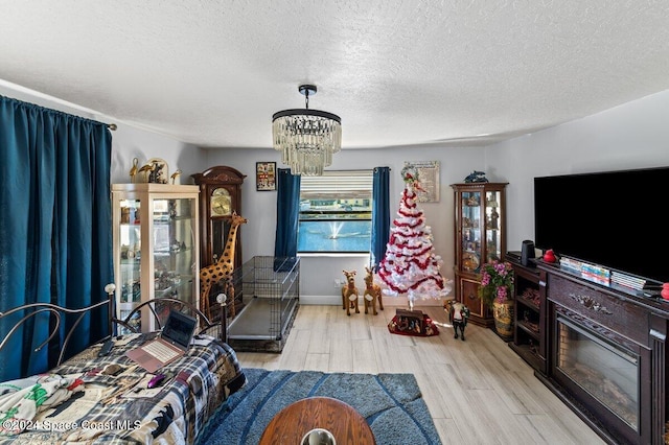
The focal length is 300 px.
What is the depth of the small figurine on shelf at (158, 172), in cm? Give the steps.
Edges: (157, 161), (157, 183)
Physical size ≈ 22.3 cm
Size in the image = 183 - 161 = 22 px
Distance = focal length × physical size / size in the image = 300 × 22.3 / 22 = 304.1 cm
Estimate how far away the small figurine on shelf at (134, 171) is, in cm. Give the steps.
Edges: (135, 157), (131, 183)
Physical size ≈ 25.1 cm
Size in the image = √((135 - 131)² + (183 - 157)²) = 26 px
Distance = focal length × physical size / size in the image = 300 × 25.1 / 26 = 289.6 cm
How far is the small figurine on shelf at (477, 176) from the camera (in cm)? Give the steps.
Edges: (463, 180), (488, 179)
Physical size ≈ 33.1 cm
Size in the image = √((488 - 463)² + (180 - 179)²) = 25 px
Distance = focal length × physical size / size in the image = 300 × 33.1 / 25 = 397.2 cm
